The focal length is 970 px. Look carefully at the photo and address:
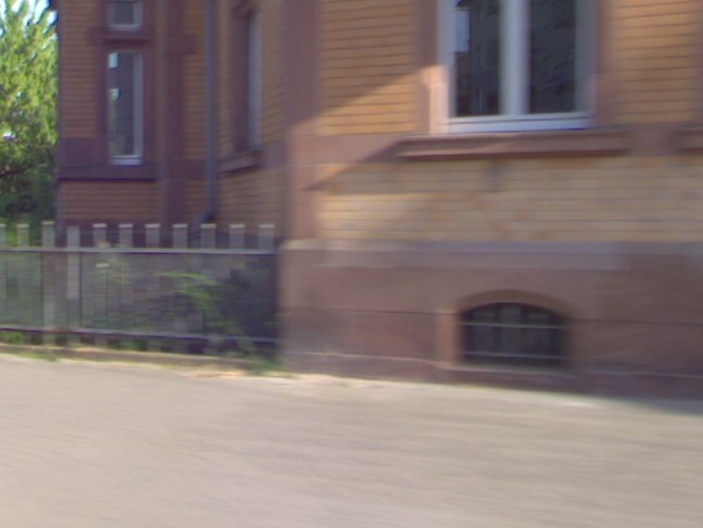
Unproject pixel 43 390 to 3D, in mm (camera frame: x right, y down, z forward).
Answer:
(-2337, 939, 7144)

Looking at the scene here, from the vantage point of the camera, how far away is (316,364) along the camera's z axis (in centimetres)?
813

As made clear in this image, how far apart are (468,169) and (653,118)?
131 centimetres

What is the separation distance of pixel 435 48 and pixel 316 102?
101cm

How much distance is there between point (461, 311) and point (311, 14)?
262 cm

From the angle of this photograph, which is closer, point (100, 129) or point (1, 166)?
point (100, 129)

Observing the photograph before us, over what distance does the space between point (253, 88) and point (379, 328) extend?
11.8 feet

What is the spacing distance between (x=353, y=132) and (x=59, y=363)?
3208 millimetres

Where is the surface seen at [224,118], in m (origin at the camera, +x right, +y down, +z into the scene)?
(-1.45, -1.60, 11.04)

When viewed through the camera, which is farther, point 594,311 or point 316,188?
point 316,188

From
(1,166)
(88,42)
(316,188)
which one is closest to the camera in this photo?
(316,188)

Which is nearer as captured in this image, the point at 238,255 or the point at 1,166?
the point at 238,255

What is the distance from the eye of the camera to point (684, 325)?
24.7 ft

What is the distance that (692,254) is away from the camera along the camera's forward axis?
296 inches

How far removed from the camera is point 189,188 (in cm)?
1137

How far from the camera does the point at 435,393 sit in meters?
7.55

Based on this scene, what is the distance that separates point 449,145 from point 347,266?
3.98 ft

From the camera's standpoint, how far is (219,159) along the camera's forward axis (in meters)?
11.3

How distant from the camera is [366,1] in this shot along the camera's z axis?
316 inches

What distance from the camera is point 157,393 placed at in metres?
7.22

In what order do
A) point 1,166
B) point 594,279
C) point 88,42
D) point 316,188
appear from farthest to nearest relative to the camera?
point 1,166 → point 88,42 → point 316,188 → point 594,279

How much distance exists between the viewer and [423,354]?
7.95m

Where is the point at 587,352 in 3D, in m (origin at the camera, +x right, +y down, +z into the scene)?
(1.68, 0.62, 7.69)
